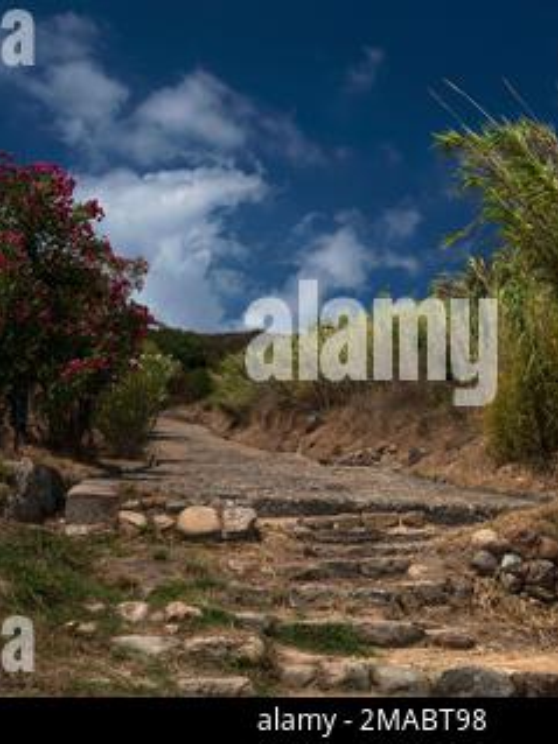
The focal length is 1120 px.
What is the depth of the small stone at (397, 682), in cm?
540.6
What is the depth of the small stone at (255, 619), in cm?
623.0
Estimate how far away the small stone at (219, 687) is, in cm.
528.9
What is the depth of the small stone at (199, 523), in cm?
781.6
